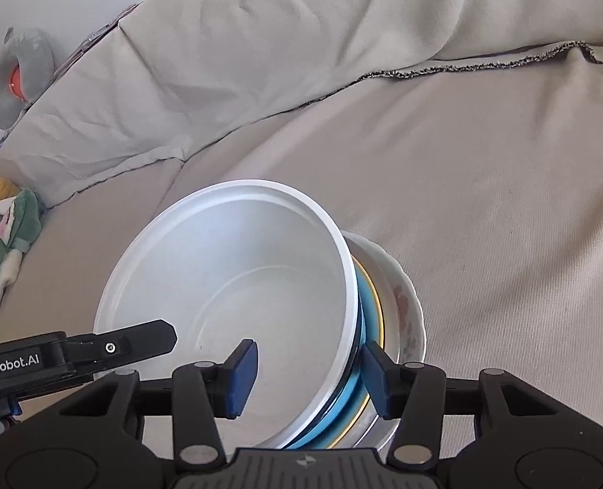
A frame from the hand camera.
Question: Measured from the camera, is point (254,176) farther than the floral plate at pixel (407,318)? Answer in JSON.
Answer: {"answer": true}

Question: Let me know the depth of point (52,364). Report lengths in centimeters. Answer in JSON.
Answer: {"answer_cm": 12.2}

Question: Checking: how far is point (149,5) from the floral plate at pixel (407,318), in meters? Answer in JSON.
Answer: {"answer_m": 0.602}

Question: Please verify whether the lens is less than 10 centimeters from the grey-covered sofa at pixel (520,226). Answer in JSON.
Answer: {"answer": false}

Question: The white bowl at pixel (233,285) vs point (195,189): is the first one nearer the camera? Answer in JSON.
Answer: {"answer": true}

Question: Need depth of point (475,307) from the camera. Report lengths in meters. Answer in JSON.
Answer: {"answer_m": 0.218}

